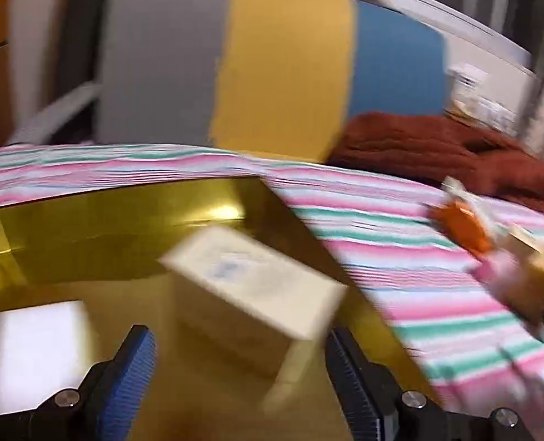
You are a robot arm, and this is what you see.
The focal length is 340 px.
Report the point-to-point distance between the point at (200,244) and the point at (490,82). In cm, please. 171.4 cm.
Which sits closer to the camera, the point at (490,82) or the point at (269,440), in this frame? The point at (269,440).
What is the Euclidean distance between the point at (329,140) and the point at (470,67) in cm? 82.3 cm.
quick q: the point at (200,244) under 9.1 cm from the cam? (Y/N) N.
